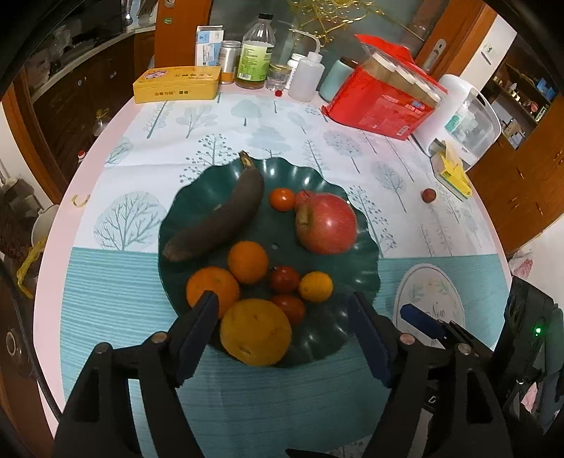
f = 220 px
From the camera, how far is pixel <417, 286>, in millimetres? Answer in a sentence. In this image, the depth of pixel <417, 286> is roughly 272 millimetres.
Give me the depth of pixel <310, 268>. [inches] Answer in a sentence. Measured from the camera, pixel <310, 268> is 9.2 inches away.
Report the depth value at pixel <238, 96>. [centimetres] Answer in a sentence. Pixel <238, 96> has a depth from the camera of 38.7 centimetres.
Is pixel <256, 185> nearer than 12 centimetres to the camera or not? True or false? false
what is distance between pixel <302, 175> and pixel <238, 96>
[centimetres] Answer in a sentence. Measured in 3D, the distance from pixel <302, 175> to pixel <238, 96> is 27.8 centimetres.
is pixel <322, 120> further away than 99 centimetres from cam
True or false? false
